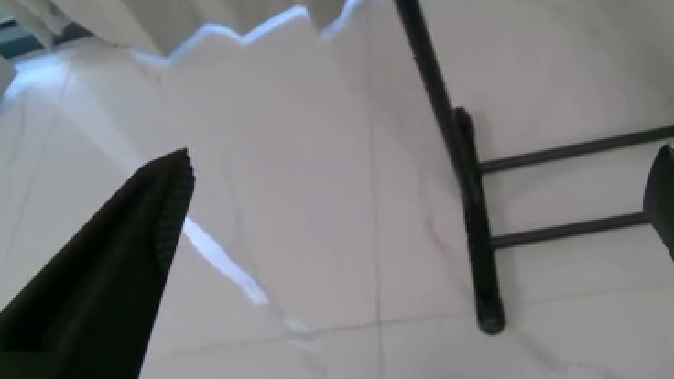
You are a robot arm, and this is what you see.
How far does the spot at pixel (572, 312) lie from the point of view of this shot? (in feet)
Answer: 2.7
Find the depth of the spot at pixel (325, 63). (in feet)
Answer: 4.2
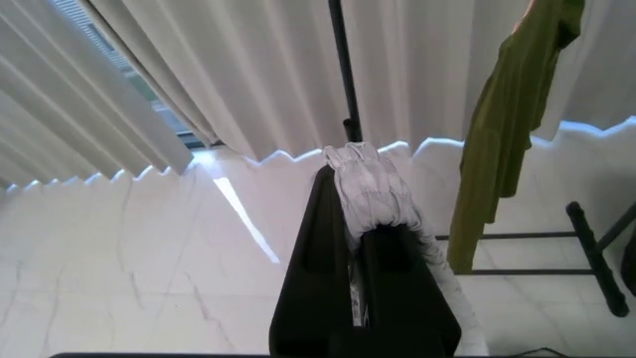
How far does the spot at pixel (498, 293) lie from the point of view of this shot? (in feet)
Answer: 3.6
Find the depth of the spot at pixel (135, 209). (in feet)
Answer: 5.9
